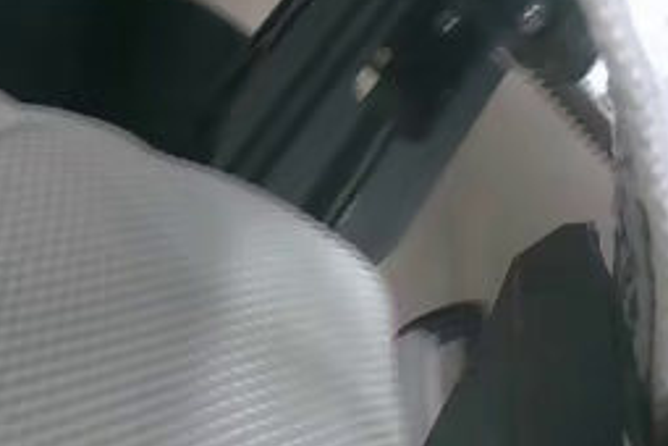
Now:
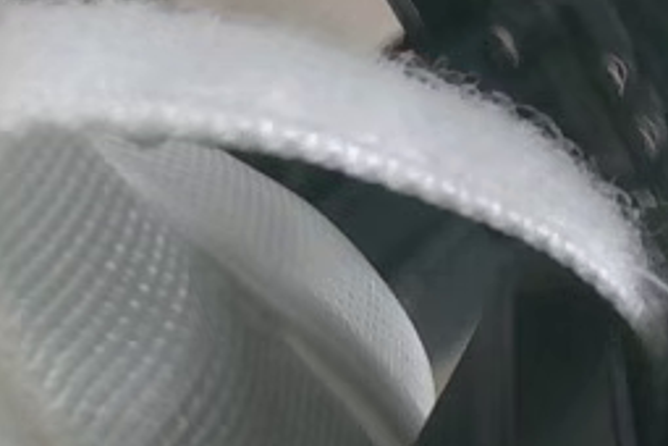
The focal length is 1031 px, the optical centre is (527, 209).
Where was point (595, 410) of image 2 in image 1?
on the gripper
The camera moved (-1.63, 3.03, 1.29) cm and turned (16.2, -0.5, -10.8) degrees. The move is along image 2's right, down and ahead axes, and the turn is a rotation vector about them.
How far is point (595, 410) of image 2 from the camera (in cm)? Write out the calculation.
Match in image 1: it moves with the camera, so can't triangulate
Estimated depth ≈ 6.3 cm
